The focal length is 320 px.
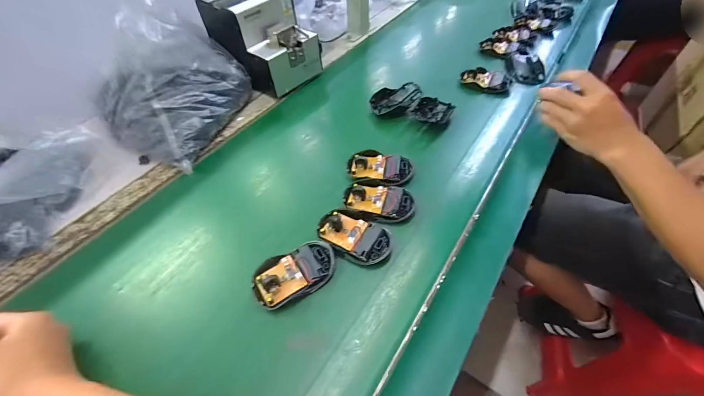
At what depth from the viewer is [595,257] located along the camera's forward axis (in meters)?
0.609

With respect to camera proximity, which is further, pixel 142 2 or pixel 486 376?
pixel 486 376

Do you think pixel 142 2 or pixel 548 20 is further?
pixel 548 20

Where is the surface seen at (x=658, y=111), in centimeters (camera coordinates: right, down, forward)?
(91.9, -25.9, 94.6)

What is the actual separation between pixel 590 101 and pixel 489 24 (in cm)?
42.9

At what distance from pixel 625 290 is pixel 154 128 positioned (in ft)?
2.826

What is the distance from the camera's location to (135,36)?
460 millimetres

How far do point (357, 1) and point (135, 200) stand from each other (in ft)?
1.975

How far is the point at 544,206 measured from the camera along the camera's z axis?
0.662 metres

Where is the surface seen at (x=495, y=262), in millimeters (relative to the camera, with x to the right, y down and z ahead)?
(165, 74, 360)

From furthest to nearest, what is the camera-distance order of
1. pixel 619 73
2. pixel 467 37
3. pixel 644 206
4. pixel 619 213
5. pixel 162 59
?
pixel 619 73, pixel 467 37, pixel 619 213, pixel 162 59, pixel 644 206

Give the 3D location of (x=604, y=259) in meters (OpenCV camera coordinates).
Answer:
(0.479, 0.116, 0.598)

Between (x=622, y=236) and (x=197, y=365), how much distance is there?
69.0cm

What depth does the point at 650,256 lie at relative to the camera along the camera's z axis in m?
0.533

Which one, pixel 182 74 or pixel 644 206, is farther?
pixel 182 74

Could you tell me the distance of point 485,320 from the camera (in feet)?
3.463

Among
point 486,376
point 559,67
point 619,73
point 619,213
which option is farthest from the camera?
point 619,73

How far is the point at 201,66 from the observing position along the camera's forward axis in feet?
1.684

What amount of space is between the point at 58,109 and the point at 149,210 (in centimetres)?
45.8

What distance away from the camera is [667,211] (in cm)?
38.8

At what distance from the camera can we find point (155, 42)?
0.458 m

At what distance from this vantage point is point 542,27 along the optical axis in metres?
0.725

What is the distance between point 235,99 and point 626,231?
2.385 feet
